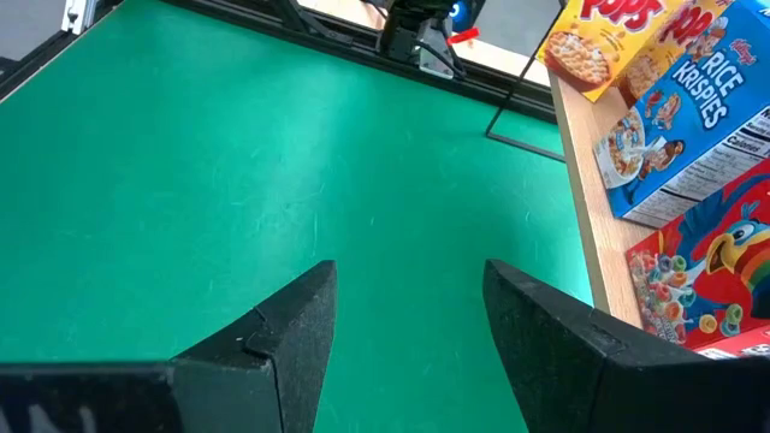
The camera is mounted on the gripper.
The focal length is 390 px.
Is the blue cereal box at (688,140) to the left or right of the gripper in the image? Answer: right
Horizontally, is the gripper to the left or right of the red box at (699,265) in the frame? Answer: left
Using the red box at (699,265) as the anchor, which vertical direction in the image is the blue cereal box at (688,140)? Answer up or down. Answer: up
